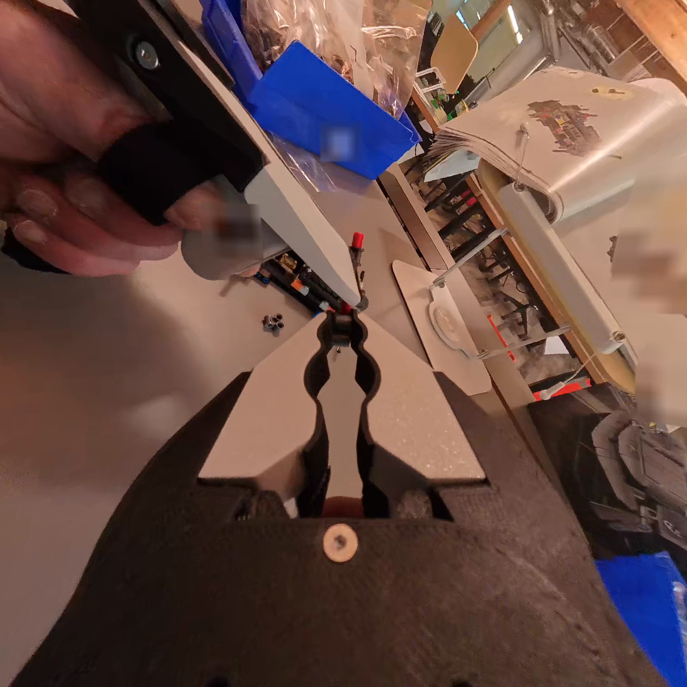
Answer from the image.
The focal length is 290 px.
- Give the depth of pixel column 623, row 38 relative to the camera.
- 177.1 in
- Give me the range from the camera to pixel column 305, row 122.
- 14.9 in
- Tell me by how much pixel column 618, row 179 is farther from the camera than pixel column 6, row 457.
- 7.5 in
